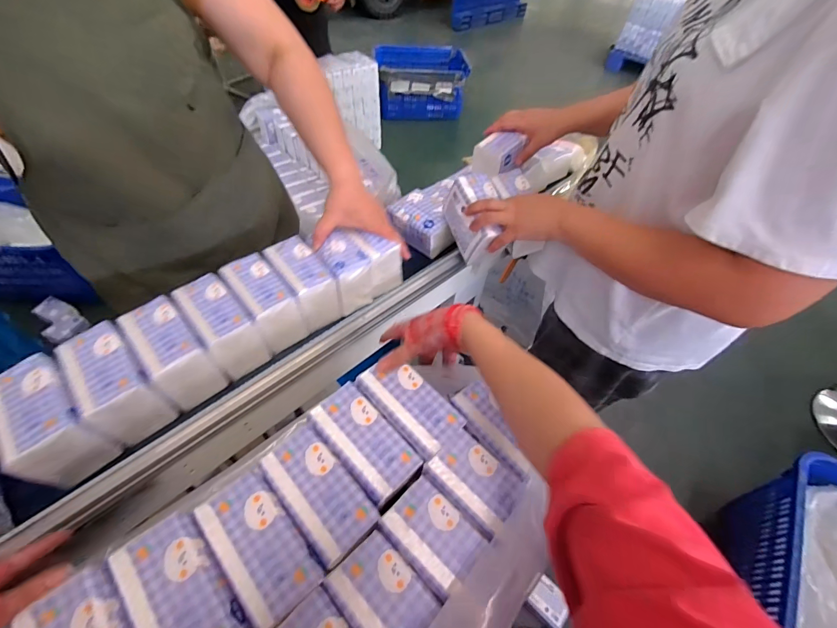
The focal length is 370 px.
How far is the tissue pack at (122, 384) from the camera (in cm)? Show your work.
Endpoints: (72, 337), (147, 438)
Physical size ~ 15.4 cm
Apparent size = sqrt((147 - 72)**2 + (438 - 337)**2) = 126 px
Distance = focal length * physical size / apparent size = 370 * 15.4 / 126 = 45.2 cm
